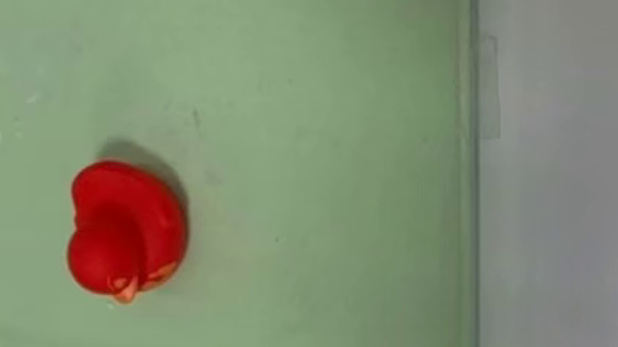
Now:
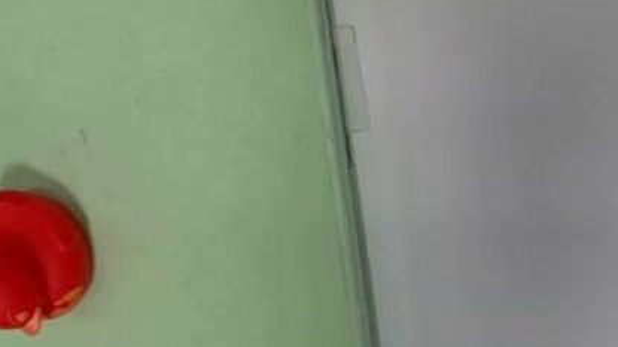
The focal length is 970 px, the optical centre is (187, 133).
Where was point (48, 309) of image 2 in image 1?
[143, 280]
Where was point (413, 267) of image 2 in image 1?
[527, 272]
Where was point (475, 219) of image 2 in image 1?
[598, 231]
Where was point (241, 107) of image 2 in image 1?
[370, 104]
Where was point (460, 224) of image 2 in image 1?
[582, 234]
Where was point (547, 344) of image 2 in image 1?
out of view
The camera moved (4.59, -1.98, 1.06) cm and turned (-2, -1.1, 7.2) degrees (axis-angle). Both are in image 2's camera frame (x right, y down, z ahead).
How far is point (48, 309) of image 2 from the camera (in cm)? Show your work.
Match in image 1: (143, 280)
Lens distortion: small
Corrected for the turn = (143, 280) rotated by (2, 1.1, -7.2) degrees = (178, 249)
Parallax in x = 178 − 48 = 130 px
Pixels from centre = 178 − 187 = -9 px
Depth = (focal length × move right − pixels from centre × move ahead) / parallax = (970 × 4.59 − (-9) × 1.06) / 130 = (4452.3 − (-9.54)) / 130 = 4461.84 / 130 = 34.3 cm
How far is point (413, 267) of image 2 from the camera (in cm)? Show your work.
Match in image 1: (527, 272)
Lens distortion: small
Corrected for the turn = (527, 272) rotated by (2, 1.1, -7.2) degrees = (559, 194)
Parallax in x = 559 − 413 = 146 px
Pixels from centre = 559 − 187 = 372 px
Depth = (focal length × move right − pixels from centre × move ahead) / parallax = (970 × 4.59 − 372 × 1.06) / 146 = (4452.3 − 394.32) / 146 = 4057.98 / 146 = 27.8 cm
